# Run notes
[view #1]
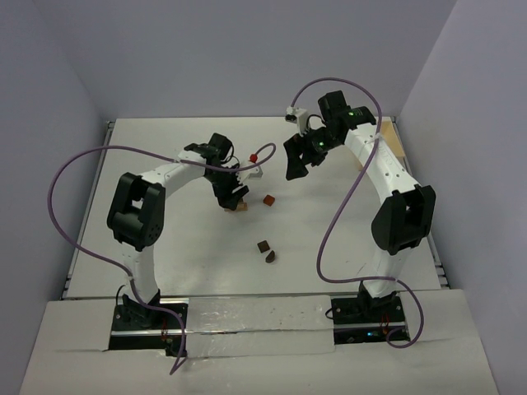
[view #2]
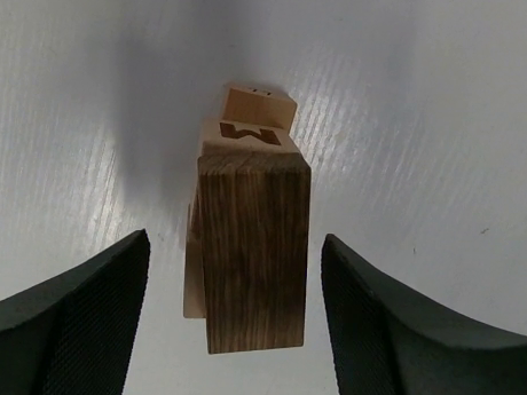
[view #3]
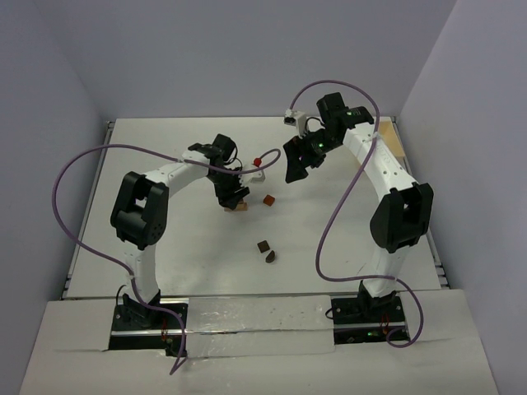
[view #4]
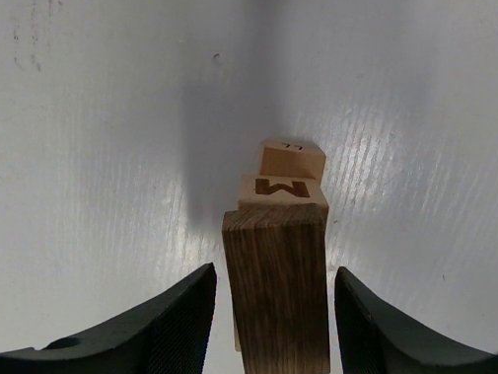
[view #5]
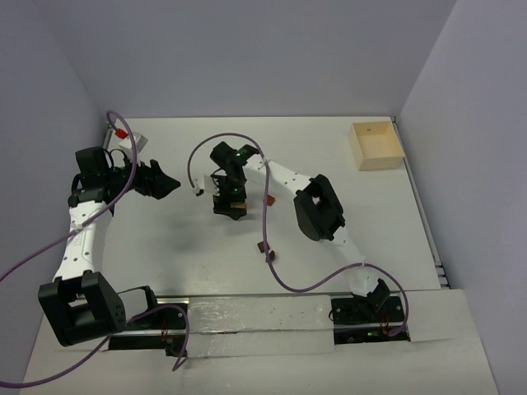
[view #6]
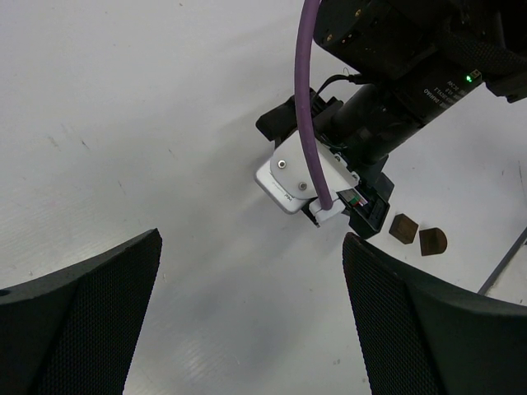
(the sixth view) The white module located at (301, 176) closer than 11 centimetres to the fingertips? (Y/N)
Y

